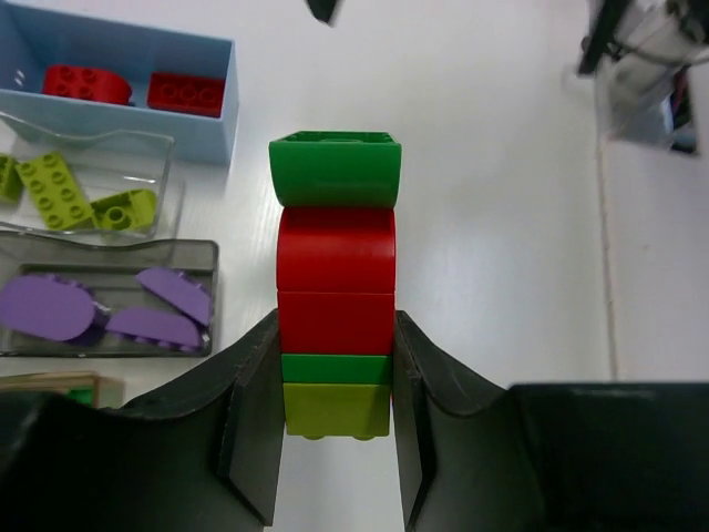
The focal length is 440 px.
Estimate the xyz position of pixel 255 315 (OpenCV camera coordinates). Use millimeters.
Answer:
(-85, 40, 357)

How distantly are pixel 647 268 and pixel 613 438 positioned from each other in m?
0.49

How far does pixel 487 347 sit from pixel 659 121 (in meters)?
0.35

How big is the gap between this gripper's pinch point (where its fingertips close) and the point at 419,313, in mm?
244

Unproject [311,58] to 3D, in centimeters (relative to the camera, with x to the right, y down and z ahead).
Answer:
(-4.7, -20.8, 43.1)

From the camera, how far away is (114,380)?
0.30 metres

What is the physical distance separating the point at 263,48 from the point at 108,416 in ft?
1.48

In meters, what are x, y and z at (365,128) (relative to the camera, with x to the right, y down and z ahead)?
(0.006, -0.135, 0.423)

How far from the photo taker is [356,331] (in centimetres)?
12.2

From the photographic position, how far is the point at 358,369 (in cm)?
12.5

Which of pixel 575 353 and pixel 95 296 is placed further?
pixel 575 353

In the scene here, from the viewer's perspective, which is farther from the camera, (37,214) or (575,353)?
(575,353)

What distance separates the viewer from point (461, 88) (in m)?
0.46

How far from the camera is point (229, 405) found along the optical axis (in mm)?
77

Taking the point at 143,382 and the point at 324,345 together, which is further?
the point at 143,382

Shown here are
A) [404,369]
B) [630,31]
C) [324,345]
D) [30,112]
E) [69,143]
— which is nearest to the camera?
[404,369]

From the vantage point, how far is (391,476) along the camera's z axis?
0.34 metres

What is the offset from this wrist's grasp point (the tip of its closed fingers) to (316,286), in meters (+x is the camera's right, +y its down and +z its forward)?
(-0.005, -0.013, -0.031)

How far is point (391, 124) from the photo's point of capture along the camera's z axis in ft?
1.41

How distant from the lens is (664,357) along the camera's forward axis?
41.6 centimetres

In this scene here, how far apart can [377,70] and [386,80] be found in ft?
0.05

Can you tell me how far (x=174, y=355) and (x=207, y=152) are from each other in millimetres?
167

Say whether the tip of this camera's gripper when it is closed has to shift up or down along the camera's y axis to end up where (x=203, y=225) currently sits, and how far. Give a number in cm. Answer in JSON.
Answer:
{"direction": "up", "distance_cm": 5.3}

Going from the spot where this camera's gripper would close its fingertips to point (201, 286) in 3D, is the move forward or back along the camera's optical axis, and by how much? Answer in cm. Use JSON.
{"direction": "forward", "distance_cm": 17.7}

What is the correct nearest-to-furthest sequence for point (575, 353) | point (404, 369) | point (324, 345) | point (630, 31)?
point (404, 369)
point (324, 345)
point (575, 353)
point (630, 31)

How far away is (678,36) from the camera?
42.6 centimetres

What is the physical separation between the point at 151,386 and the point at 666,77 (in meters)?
0.59
